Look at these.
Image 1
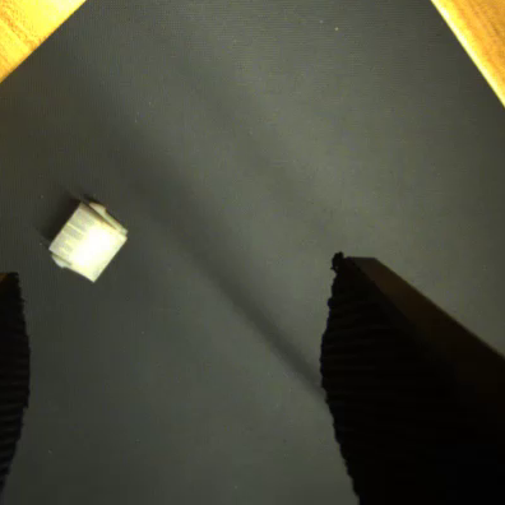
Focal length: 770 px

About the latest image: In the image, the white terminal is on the left.
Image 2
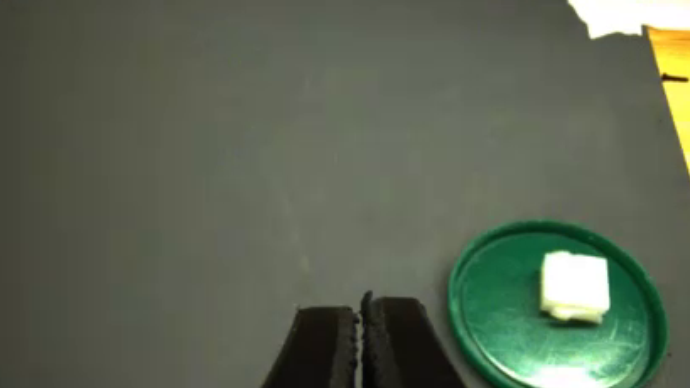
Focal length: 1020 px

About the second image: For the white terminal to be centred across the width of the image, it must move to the left.
